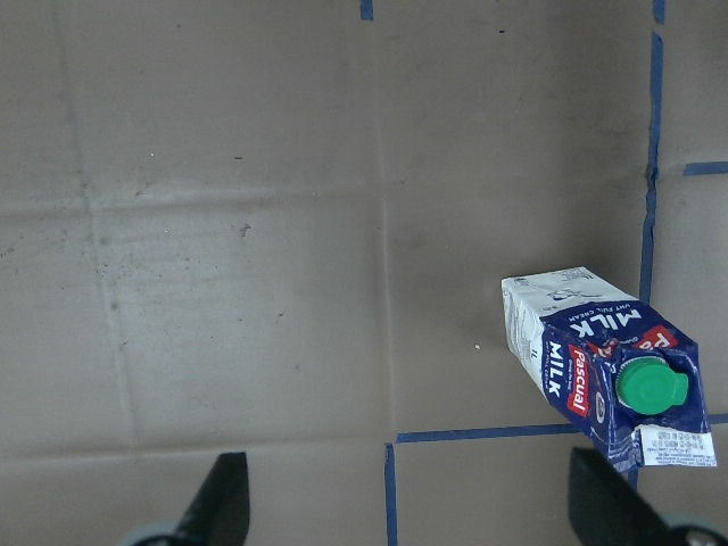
What's the as-the-crow-flies distance from the surface at (231, 181) to the surface at (257, 398)?
[A] 121 mm [B] 200 mm

B

Estimate the true distance between the surface at (319, 50) and the surface at (675, 272).
[A] 561 mm [B] 361 mm [C] 872 mm

B

depth check: the surface at (319, 50) beyond the surface at (257, 398)?
[A] No [B] Yes

A

Give me the direct distance from the surface at (546, 218) to the surface at (495, 221).
[A] 348 mm [B] 44 mm [C] 88 mm [D] 175 mm

B

